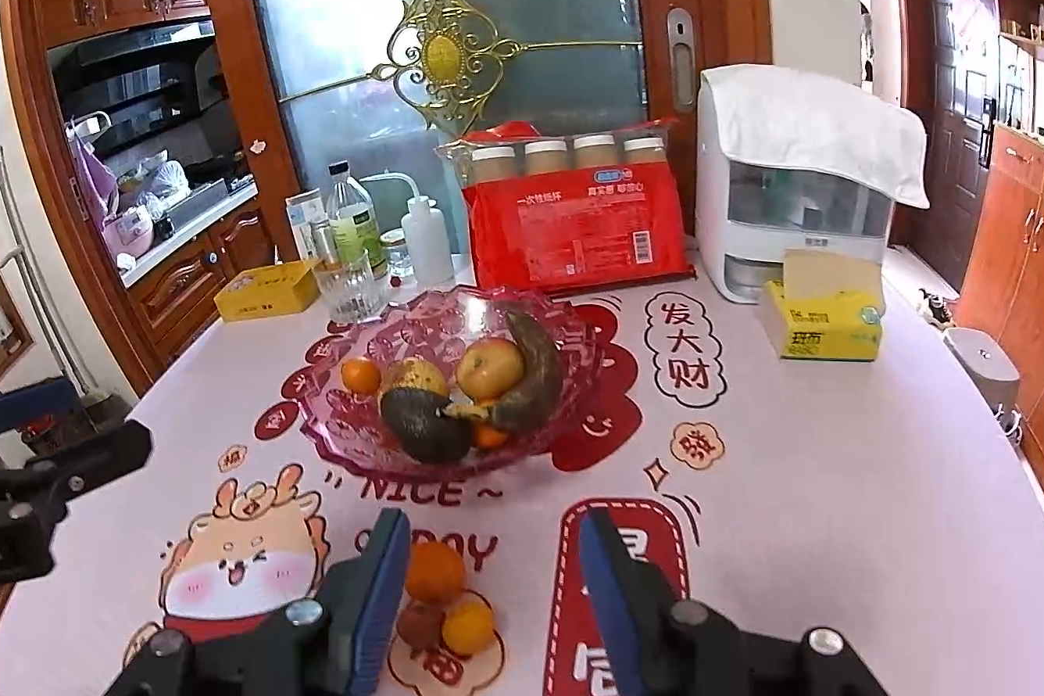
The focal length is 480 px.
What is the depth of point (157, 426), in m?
0.530
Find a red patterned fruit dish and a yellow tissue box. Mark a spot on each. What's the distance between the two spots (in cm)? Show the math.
Red patterned fruit dish: pixel (437, 325), depth ~ 52.2 cm
Yellow tissue box: pixel (281, 289), depth ~ 68.0 cm
Difference in the image plane ~ 28.3 cm
Depth difference = 68.0 - 52.2 = 15.8 cm
Distance = sqrt(difference in the image plane**2 + depth difference**2) = sqrt(28.3**2 + 15.8**2) = 32.4 cm
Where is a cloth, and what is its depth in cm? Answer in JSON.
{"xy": [776, 116], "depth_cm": 37.9}
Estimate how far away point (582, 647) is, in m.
0.279
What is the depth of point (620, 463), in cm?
39.5
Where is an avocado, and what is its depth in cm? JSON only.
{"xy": [434, 438], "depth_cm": 36.7}
